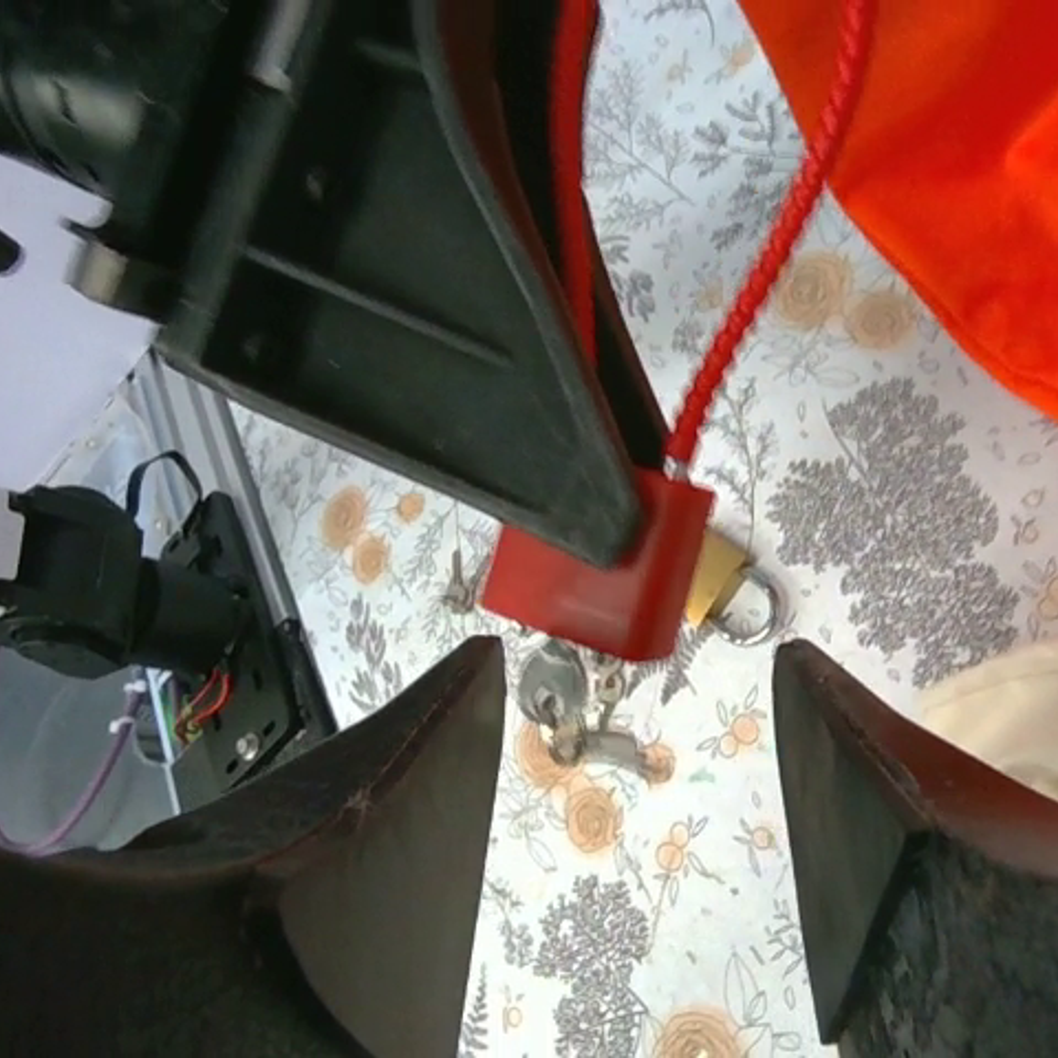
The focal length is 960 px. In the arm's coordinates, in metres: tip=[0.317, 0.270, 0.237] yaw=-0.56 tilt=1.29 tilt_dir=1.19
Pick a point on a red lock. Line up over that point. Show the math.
Red lock: at (611, 611)
Spot straight below the gripper: (647, 660)
Error right in the image ≈ -0.003 m
Error up in the image ≈ 0.007 m
Image right, in the arm's axes = (cos(yaw), sin(yaw)) = (cos(-0.56), sin(-0.56)) = (0.847, -0.531)
Image up, in the arm's axes = (-sin(yaw), cos(yaw)) = (0.531, 0.847)
Move = error right × image right + error up × image up = -0.003 × (0.847, -0.531) + 0.007 × (0.531, 0.847) = (0.001, 0.008) m
Goal = tip + move = (0.317, 0.270) + (0.001, 0.008) = (0.318, 0.278) m
Length of the move = √(0.001² + 0.008²) = 0.008 m
Lined up already (within 0.02 m)? 0.008 < 0.02, so yes
